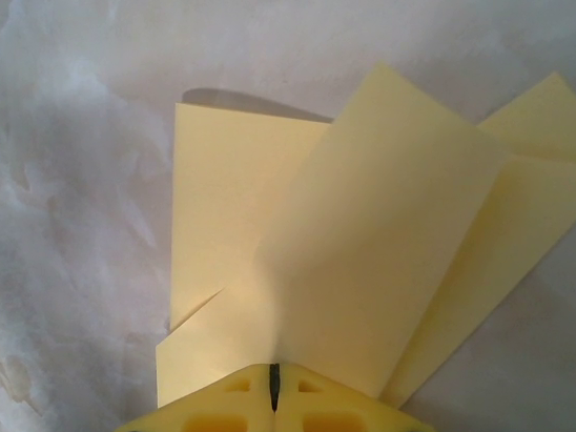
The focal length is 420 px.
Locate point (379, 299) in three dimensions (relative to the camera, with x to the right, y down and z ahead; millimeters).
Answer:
(16, 15, 74)

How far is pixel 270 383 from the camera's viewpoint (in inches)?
3.11

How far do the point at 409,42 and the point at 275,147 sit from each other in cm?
3.0

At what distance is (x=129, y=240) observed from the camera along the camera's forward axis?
4.62 inches

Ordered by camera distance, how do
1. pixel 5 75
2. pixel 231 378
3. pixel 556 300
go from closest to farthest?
pixel 556 300
pixel 231 378
pixel 5 75

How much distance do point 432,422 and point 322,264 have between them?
0.035 metres

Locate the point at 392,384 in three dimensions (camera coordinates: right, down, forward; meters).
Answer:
(0.020, 0.032, 0.077)

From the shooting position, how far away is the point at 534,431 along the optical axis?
65 millimetres

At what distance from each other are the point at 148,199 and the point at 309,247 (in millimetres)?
51

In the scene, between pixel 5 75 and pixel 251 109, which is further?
pixel 5 75

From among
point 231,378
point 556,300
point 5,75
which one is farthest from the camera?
point 5,75

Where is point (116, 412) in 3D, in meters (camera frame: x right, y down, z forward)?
(-0.061, 0.070, 0.142)

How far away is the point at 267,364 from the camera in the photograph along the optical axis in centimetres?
8.8

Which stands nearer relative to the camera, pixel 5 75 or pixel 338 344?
pixel 338 344

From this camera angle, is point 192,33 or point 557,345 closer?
point 557,345

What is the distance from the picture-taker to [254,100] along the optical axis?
84 mm

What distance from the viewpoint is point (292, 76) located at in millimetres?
78

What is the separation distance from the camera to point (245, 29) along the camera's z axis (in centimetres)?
8.2

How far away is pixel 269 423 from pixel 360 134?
0.050m

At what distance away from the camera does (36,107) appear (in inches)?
5.25

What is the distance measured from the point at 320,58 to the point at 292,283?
4.3cm

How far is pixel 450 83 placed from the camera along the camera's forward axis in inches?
2.49
